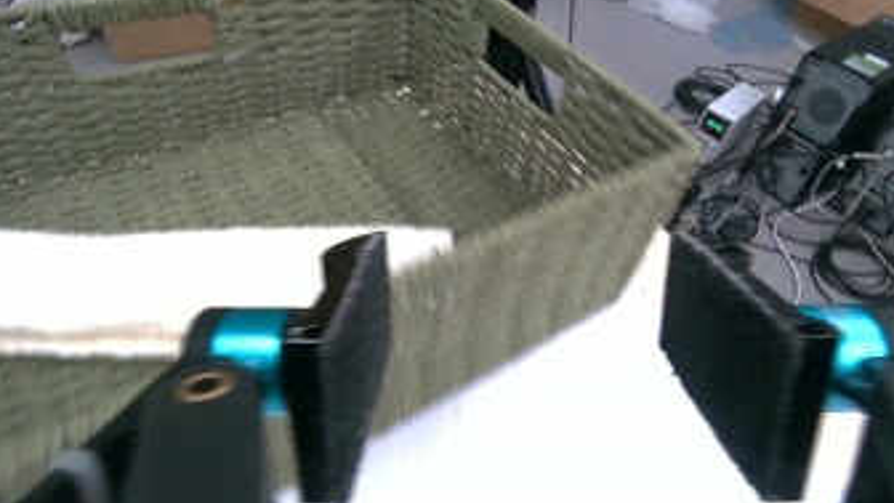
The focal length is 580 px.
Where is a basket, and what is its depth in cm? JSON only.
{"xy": [344, 121], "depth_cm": 43.5}
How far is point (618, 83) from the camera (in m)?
0.289
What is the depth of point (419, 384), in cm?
26.9
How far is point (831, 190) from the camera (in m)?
1.441
